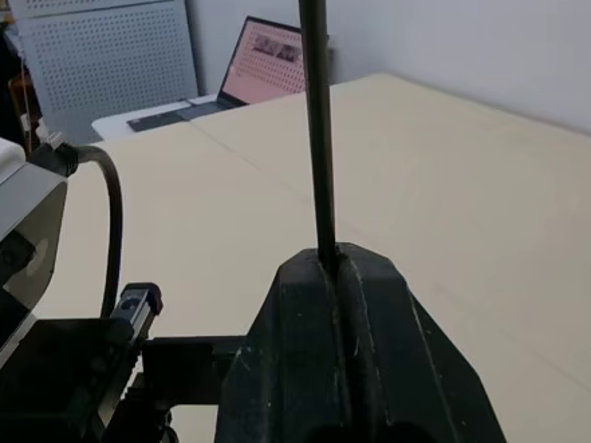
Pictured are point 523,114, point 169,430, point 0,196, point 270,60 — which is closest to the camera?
point 0,196

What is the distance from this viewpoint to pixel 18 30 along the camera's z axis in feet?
3.790

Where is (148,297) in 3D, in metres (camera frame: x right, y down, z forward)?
(-0.050, 0.026, 0.176)

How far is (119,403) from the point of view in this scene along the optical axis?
0.514ft

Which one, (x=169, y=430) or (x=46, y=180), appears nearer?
(x=46, y=180)

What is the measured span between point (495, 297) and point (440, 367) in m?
0.356

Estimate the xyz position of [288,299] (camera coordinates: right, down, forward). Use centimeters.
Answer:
(-0.1, 1.1, 7.4)

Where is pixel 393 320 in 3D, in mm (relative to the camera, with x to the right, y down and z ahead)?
(13, 13, 70)

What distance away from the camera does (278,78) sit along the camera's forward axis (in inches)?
40.98

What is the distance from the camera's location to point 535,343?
0.354 meters

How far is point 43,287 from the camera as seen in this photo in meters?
0.137

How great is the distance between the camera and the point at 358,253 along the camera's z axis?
0.086 m

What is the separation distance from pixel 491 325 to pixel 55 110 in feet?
3.906

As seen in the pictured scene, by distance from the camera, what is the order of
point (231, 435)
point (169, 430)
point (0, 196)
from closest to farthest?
1. point (231, 435)
2. point (0, 196)
3. point (169, 430)

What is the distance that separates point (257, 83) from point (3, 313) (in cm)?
102.5

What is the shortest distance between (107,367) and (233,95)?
107.7 cm

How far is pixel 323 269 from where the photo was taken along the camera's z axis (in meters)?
0.086

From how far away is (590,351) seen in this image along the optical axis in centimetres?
34.4

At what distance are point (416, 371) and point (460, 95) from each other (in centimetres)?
78.6

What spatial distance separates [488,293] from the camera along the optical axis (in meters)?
0.401

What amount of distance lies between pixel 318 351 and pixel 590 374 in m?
0.327

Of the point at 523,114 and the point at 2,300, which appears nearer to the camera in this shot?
the point at 2,300
